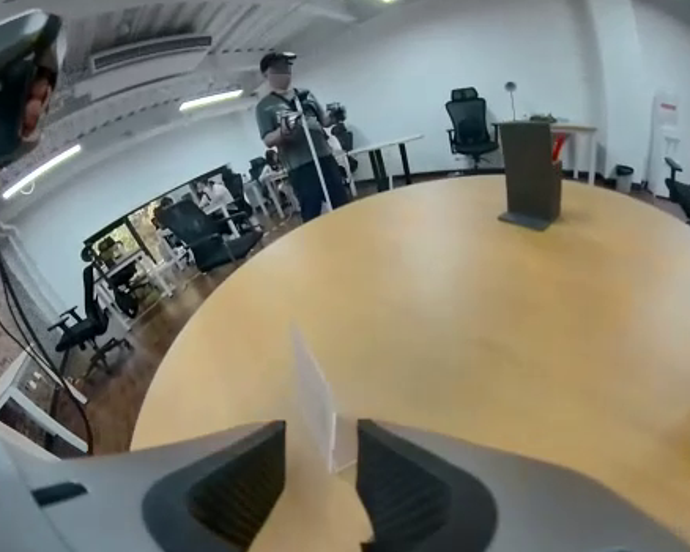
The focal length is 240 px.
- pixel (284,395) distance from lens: 0.21 metres
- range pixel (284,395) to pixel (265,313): 0.16 metres
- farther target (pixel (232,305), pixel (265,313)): Pixel (232,305)
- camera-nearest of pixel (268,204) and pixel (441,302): Pixel (441,302)
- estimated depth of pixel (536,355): 0.17 metres
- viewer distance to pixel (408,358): 0.21 metres
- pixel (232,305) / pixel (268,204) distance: 5.11 metres
